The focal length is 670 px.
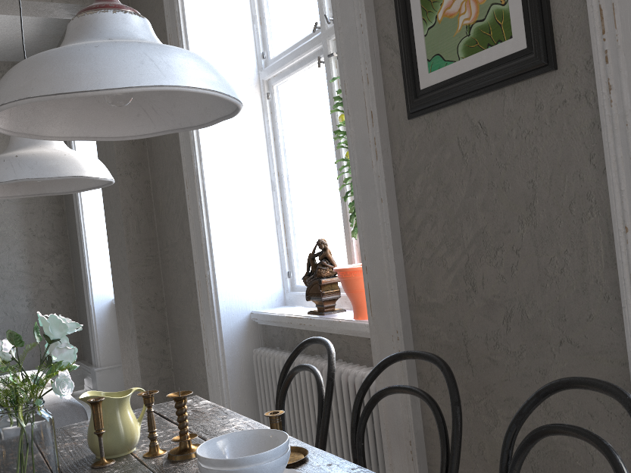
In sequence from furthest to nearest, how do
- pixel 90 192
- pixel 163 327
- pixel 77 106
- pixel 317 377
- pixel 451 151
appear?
pixel 90 192 → pixel 163 327 → pixel 317 377 → pixel 451 151 → pixel 77 106

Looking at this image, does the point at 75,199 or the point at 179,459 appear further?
the point at 75,199

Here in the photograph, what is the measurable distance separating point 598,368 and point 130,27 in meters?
1.15

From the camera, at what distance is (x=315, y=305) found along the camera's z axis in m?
2.96

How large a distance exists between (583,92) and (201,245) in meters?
2.33

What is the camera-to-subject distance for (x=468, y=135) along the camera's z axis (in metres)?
1.70

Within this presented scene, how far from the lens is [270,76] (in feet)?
11.3

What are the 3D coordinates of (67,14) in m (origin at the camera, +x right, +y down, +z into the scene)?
(-1.52, -1.36, 4.14)

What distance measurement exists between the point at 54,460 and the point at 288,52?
2.31m

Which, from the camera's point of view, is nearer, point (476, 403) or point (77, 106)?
point (77, 106)

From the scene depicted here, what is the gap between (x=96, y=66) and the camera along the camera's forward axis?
2.85 ft

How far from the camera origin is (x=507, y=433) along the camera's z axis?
4.55 ft

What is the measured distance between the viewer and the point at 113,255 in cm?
434

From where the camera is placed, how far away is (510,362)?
165cm

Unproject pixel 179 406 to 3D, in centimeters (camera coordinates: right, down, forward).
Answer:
(-34, 43, 170)

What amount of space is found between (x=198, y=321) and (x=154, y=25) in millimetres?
1668

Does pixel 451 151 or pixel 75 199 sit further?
pixel 75 199

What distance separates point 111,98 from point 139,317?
3.20 meters

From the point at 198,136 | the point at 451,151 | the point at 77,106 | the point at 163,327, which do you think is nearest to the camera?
the point at 77,106

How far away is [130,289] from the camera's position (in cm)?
405

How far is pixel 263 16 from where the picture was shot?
11.4ft

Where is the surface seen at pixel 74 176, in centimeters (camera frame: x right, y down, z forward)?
(-60, -15, 169)

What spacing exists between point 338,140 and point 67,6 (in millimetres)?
2132
